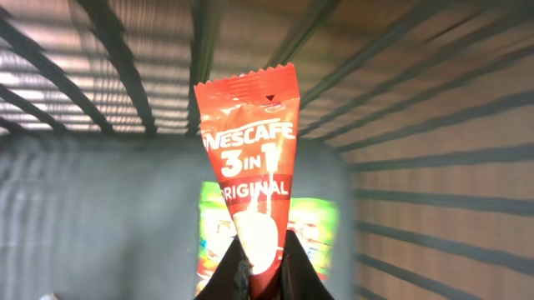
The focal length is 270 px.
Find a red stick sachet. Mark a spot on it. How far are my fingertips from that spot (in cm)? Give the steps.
Where the fingertips would meet: at (265, 246), depth ~ 9.5 cm
Red stick sachet: at (249, 103), depth ~ 7.9 cm
Forward = object depth - fingertip depth = 7.9 - 9.5 = -1.6 cm
Right of the fingertips ~ -0.5 cm
Down from the fingertips ~ -4.7 cm
Straight-line distance = sqrt(forward**2 + right**2 + down**2) = sqrt((-1.6)**2 + (-0.5)**2 + (-4.7)**2) = 5.0 cm
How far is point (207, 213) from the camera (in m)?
0.268
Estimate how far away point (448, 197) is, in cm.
20.8
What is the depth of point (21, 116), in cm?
19.7
